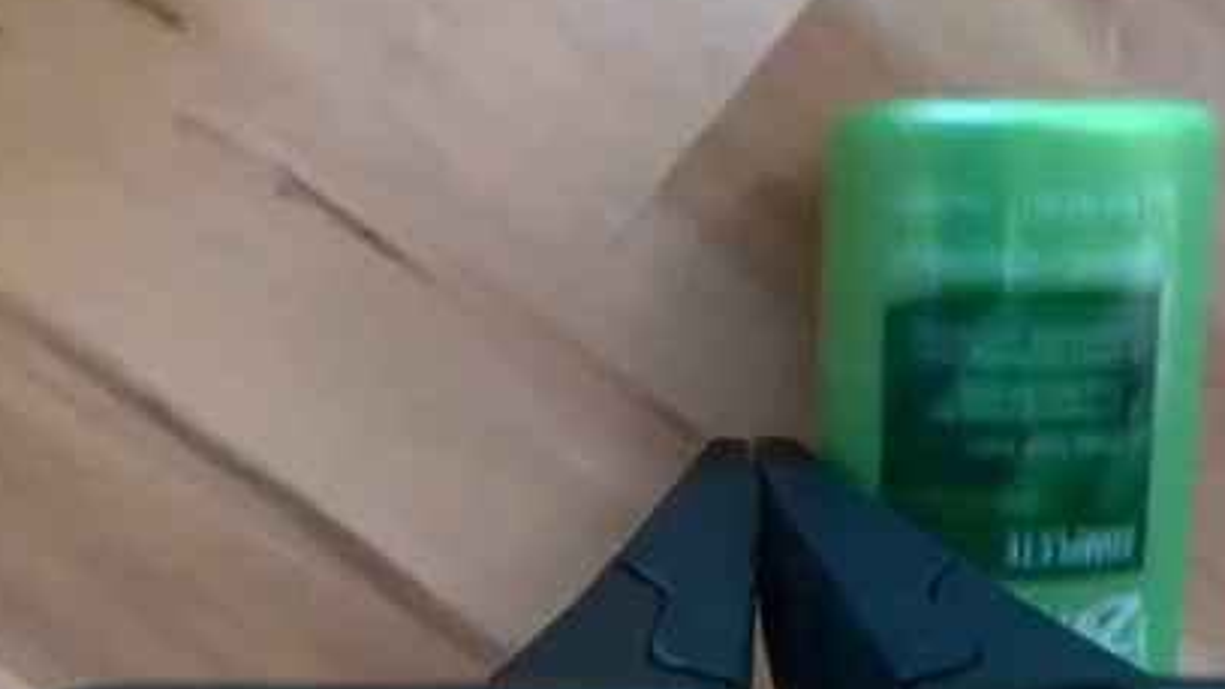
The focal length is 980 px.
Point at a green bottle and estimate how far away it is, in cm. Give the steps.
Pixel: (1018, 209)
Endpoints: (823, 360), (1195, 388)
Span in pixels = sqrt((1195 - 823)^2 + (388 - 360)^2) = 373 px
True span ≈ 3.7 cm
Distance from the camera = focal length * true span / span in pixels = 980 * 3.7 / 373 = 9.7 cm
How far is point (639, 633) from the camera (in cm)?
6.2
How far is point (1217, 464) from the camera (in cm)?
11.9
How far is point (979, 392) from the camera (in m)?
0.09
